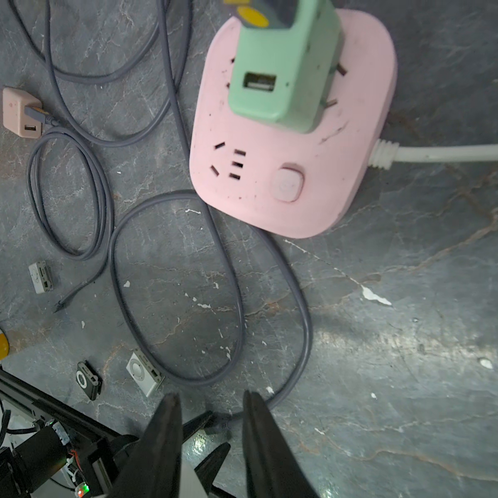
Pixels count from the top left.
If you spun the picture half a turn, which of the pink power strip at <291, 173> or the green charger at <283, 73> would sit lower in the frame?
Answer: The green charger.
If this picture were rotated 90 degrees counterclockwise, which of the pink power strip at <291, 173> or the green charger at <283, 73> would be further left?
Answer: The green charger.
